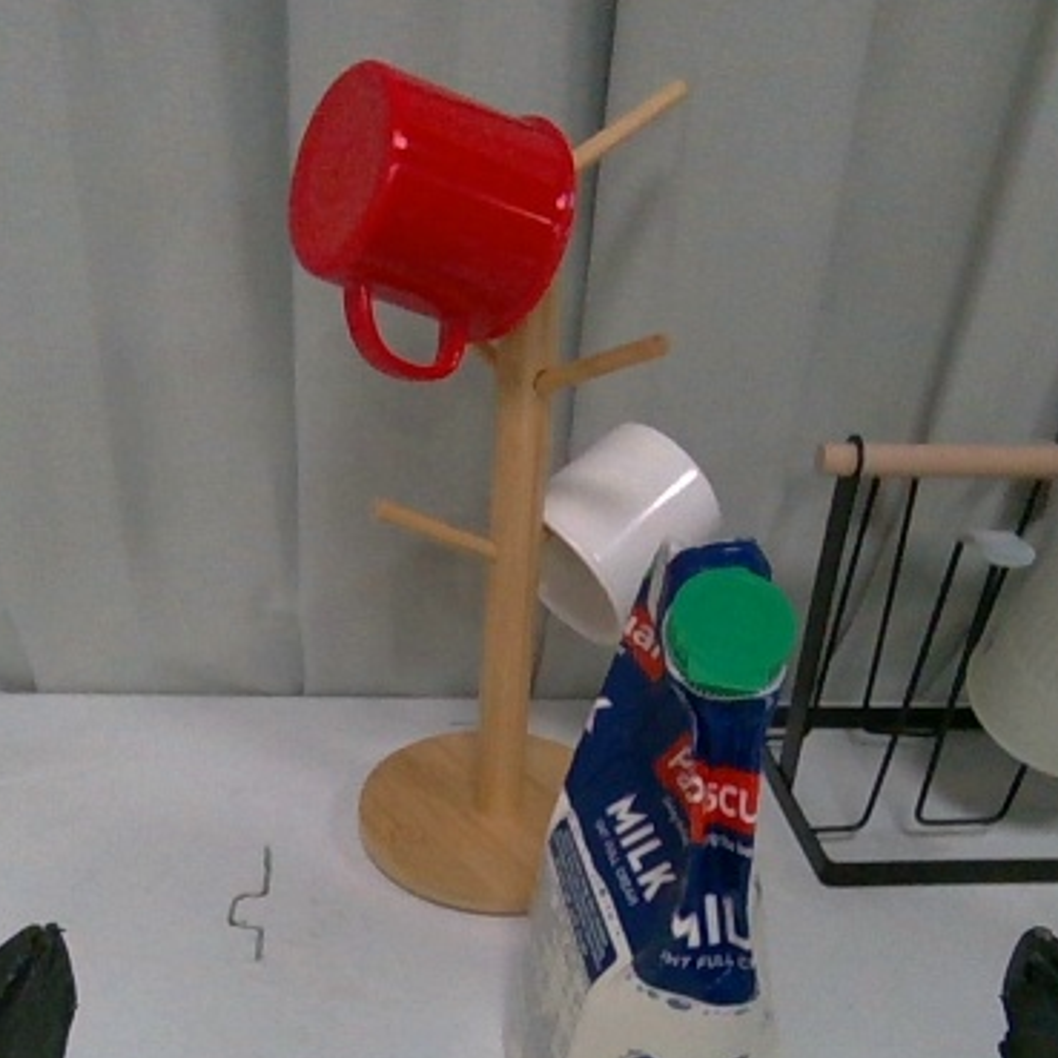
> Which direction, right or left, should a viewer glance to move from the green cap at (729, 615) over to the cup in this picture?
Left
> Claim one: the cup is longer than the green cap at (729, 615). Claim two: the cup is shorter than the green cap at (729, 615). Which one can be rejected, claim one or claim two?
Claim two
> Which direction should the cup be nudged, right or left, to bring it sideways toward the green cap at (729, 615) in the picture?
Right
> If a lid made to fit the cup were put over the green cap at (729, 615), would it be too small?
No
